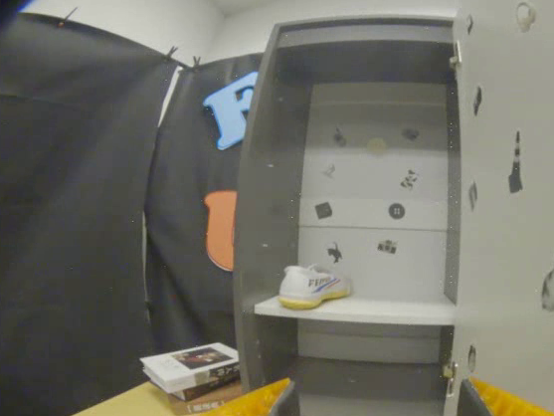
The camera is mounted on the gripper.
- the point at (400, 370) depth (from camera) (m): 0.56
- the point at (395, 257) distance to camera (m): 0.67
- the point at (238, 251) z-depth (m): 0.52
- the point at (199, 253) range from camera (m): 1.07
